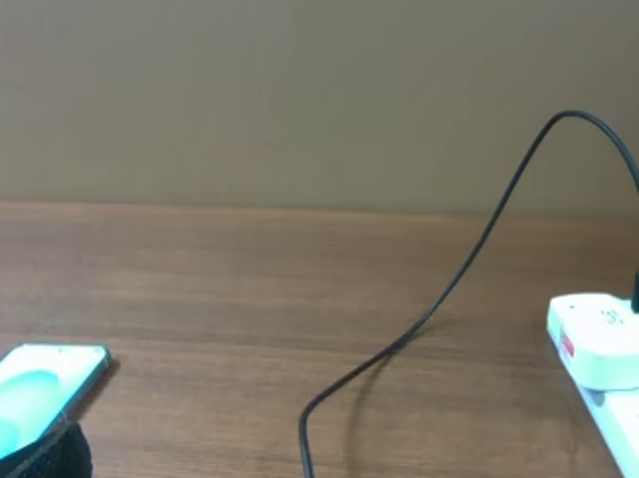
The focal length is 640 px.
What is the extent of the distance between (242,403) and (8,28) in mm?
462

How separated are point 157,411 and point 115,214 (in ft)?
1.073

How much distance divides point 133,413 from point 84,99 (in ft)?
1.245

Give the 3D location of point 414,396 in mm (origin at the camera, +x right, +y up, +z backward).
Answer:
(59, -97, -392)

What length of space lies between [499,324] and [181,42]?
393 millimetres

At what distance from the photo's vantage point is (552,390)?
1.262 feet

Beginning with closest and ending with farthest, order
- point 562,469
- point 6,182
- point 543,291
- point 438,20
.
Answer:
point 562,469 → point 543,291 → point 438,20 → point 6,182

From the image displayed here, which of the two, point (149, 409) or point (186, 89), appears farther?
point (186, 89)

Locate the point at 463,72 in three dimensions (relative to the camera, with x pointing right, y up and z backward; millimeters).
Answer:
(134, 154, -577)

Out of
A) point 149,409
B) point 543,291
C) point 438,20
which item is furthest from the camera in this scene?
point 438,20

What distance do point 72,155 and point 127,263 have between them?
0.594 feet

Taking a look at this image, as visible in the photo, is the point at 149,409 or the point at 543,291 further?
the point at 543,291

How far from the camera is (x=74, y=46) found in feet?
2.103

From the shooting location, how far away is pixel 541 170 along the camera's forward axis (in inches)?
23.77

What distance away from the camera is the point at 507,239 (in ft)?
1.888

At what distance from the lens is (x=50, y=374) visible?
0.426 meters

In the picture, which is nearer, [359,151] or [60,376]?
[60,376]

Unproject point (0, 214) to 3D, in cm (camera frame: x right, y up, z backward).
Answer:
(-32.1, 2.6, -69.7)

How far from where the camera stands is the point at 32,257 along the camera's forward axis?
0.601 m

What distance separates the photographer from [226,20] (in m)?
0.600

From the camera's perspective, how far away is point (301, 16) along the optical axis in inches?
23.02

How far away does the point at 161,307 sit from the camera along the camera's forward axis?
0.510 meters

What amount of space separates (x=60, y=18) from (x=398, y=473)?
52.5 cm
